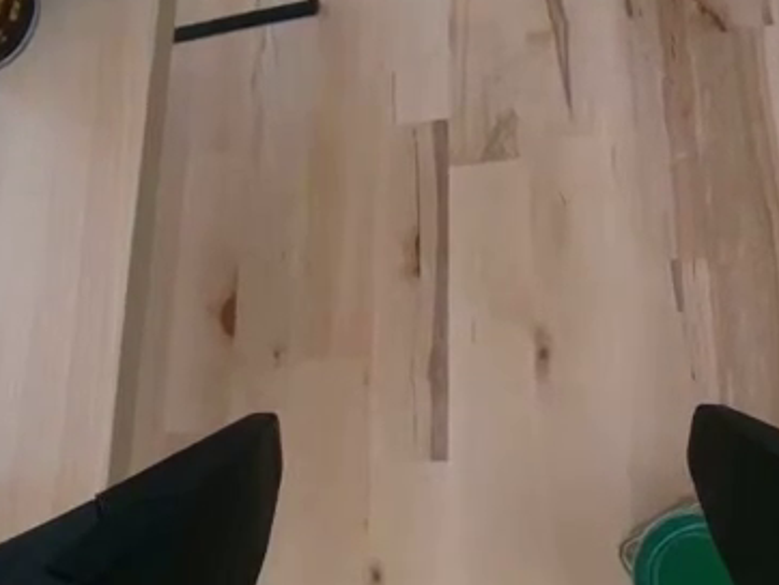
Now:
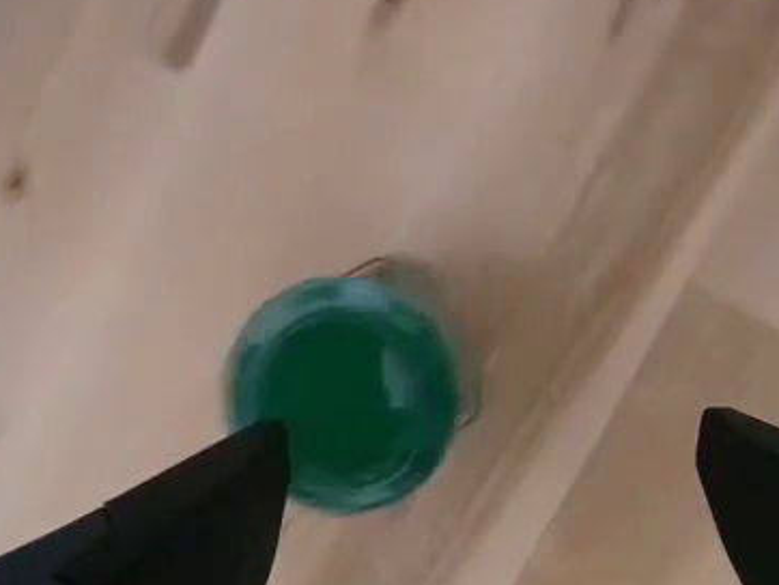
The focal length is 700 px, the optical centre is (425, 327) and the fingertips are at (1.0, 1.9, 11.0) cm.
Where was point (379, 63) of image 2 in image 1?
[555, 393]
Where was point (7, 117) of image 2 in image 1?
[354, 539]
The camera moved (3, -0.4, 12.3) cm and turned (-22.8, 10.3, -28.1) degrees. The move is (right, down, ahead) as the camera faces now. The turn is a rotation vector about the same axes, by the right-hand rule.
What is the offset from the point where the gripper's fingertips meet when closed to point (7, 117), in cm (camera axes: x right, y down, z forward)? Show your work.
Same point in image 1: (354, 539)
Lens distortion: small
With the camera's turn undone = (354, 539) rotated by (22.8, -10.3, 28.1) degrees = (204, 177)
Shift in x = 204 − 7 = 197 px
Pixels from centre = 204 − 425 = -221 px
Depth = (focal length × move right − pixels from centre × move ahead) / shift = (700 × 3 − (-221) × 12.3) / 197 = (2100 − (-2718.3)) / 197 = 4818.3 / 197 = 24.5 cm
Right of the camera ≈ -14.8 cm
Down from the camera ≈ -7.5 cm
From the fingertips = (right, down, depth) − fingertips = (-14.8, -7.5, 24.5) − (1.0, 1.9, 11.0) = (-15.8, -9.4, 13.5) cm
If I closed now, would that point be between the fingertips? no
